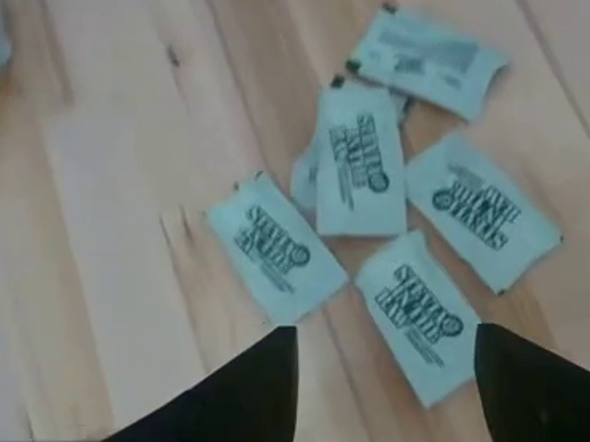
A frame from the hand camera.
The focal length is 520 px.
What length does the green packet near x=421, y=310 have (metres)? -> close to 0.059 m
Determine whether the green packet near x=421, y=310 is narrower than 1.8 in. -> yes
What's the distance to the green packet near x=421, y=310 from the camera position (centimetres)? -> 19.5 cm.
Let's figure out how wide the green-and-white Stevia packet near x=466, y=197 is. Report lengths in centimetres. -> Looks like 3.3 cm.
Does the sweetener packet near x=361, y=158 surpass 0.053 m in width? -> no
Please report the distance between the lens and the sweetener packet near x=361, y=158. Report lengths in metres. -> Looks like 0.205 m.
